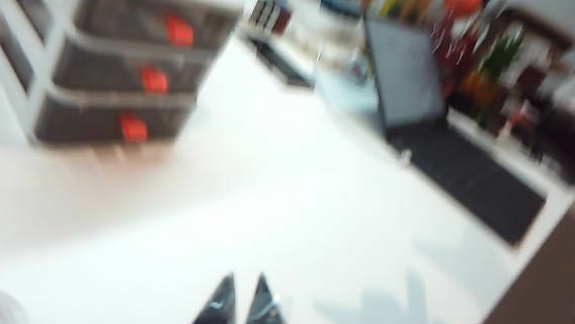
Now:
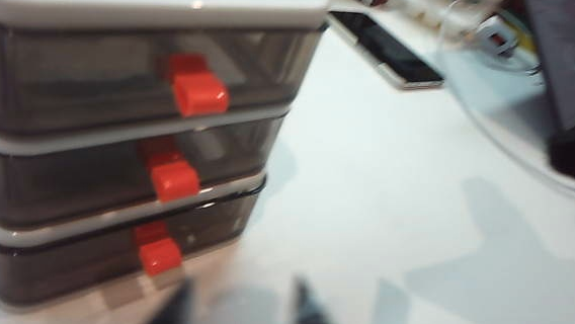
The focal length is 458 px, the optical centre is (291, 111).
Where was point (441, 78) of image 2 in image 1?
[314, 86]
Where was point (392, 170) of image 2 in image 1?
[272, 130]
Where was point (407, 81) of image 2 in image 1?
[289, 84]
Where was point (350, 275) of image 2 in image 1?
[240, 172]
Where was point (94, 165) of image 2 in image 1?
[115, 64]
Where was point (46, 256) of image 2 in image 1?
[74, 115]
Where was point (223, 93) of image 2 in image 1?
[191, 32]
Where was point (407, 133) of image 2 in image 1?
[285, 113]
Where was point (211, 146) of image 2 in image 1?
[172, 70]
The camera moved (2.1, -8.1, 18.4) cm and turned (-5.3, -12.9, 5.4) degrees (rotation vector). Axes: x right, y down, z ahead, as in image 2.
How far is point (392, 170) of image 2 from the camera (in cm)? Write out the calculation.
Match in image 1: (272, 130)
Lens distortion: small
Corrected for the turn = (272, 130) rotated by (5.3, 12.9, -5.4) degrees = (376, 84)
Disparity in y = 84 − 170 = -86 px
Pixels from centre = 84 − 111 = -27 px
Depth = (focal length × move down − pixels from centre × move ahead) / disparity = (458 × (-8.1) − (-27) × 18.4) / (-86) = (-3709.8 − (-496.8)) / (-86) = -3213 / (-86) = 37.4 cm
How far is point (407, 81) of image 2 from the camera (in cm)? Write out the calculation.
Match in image 1: (289, 84)
Lens distortion: small
Corrected for the turn = (289, 84) rotated by (5.3, 12.9, -5.4) degrees = (390, 35)
Disparity in y = 35 − 81 = -46 px
Pixels from centre = 35 − 111 = -76 px
Depth = (focal length × move down − pixels from centre × move ahead) / disparity = (458 × (-8.1) − (-76) × 18.4) / (-46) = (-3709.8 − (-1398.4)) / (-46) = -2311.4 / (-46) = 50.2 cm
